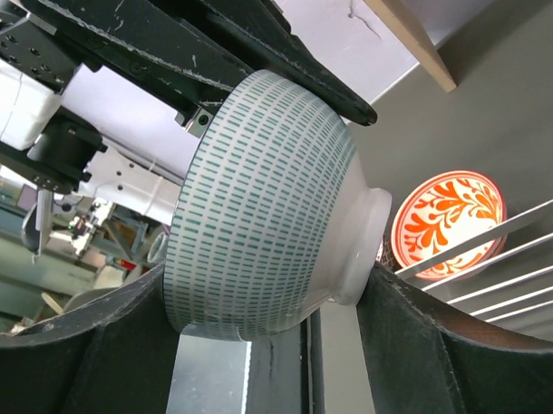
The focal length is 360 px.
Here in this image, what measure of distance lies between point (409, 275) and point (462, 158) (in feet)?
0.710

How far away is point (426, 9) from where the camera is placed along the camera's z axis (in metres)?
0.552

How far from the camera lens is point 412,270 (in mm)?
283

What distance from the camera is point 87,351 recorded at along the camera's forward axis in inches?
2.81

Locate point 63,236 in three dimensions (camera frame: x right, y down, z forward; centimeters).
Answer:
(-178.9, 25.1, 296.9)

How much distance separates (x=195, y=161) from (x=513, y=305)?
0.327m

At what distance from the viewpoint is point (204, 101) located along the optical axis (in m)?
0.171

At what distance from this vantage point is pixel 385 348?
4.09 inches

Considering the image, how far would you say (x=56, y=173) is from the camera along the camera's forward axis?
0.433 meters

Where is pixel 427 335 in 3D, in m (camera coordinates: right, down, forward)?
(0.032, 0.027, 0.074)

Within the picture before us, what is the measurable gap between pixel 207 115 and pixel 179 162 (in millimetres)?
709

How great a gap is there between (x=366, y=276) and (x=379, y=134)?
50.3 centimetres

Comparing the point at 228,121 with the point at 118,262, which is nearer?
the point at 228,121

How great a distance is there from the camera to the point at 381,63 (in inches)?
26.83

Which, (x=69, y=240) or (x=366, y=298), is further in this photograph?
(x=69, y=240)

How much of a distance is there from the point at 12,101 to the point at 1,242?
190.46 inches

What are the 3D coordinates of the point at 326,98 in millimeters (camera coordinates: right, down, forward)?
(18, -40, 130)

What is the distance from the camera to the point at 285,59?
0.424ft

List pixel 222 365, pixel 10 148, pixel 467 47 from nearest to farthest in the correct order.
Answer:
1. pixel 10 148
2. pixel 467 47
3. pixel 222 365

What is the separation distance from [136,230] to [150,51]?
12.649 feet

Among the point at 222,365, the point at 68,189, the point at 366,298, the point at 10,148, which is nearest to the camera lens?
the point at 366,298

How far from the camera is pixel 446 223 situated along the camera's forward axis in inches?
15.02

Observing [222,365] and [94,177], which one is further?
[222,365]
